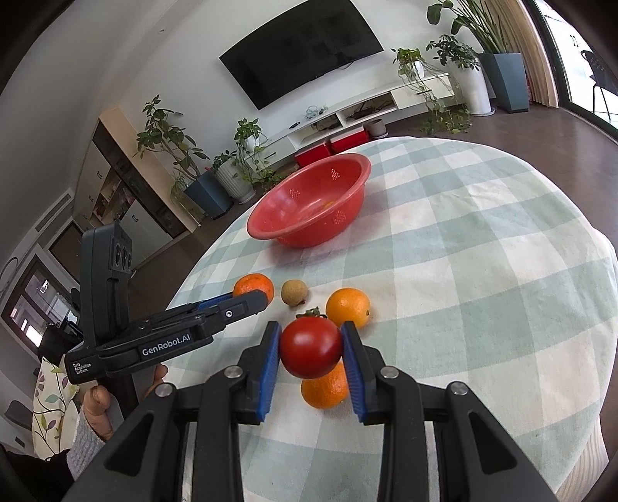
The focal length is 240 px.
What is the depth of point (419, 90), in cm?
129.7
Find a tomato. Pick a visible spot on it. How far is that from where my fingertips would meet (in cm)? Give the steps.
Where the fingertips would meet: pixel (311, 333), depth ~ 12.9 cm
Tomato: pixel (310, 346), depth ~ 10.3 cm
Ahead = object depth - fingertip depth = 10.3 - 12.9 = -2.6 cm
Right of the fingertips ~ -0.1 cm
Down from the fingertips ~ -0.1 cm
Straight-line distance = sqrt(ahead**2 + right**2 + down**2) = sqrt((-2.6)**2 + (-0.1)**2 + (-0.1)**2) = 2.6 cm
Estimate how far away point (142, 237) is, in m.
3.35
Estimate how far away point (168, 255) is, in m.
3.04
